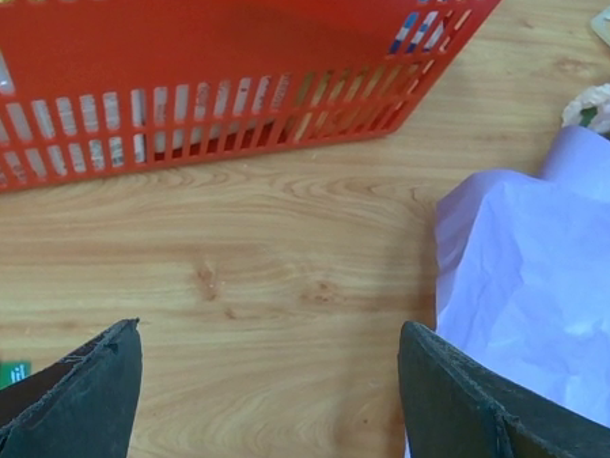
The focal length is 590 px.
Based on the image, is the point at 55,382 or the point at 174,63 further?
the point at 174,63

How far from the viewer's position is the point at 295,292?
45.3 centimetres

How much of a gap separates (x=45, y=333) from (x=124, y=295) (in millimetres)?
60

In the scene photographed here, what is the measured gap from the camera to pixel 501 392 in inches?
3.97

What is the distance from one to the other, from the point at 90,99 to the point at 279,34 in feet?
0.421

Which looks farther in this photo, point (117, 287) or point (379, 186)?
point (379, 186)

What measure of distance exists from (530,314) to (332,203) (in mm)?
182

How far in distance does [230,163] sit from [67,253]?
0.508 feet

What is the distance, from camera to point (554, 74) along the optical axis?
2.186 ft

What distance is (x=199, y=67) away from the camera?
1.250ft

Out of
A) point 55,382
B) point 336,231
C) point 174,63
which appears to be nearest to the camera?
point 55,382

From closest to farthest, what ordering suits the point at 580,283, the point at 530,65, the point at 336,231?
the point at 580,283, the point at 336,231, the point at 530,65

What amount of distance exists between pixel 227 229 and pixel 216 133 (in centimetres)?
7.5

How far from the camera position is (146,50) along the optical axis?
0.351 m

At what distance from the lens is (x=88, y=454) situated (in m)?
0.101

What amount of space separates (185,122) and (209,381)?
18.6 centimetres

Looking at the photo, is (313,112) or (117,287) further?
(313,112)

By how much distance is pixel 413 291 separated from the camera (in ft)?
1.566

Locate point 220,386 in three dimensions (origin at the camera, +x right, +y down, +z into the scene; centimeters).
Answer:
(-5.9, 11.0, 40.1)

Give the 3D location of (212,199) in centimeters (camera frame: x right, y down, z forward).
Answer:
(-7.6, -2.4, 48.1)

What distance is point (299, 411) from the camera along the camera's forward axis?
40.5cm

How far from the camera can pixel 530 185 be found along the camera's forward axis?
46.2 cm

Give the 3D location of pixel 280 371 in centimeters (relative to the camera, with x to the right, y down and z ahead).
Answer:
(-1.8, 10.3, 41.7)
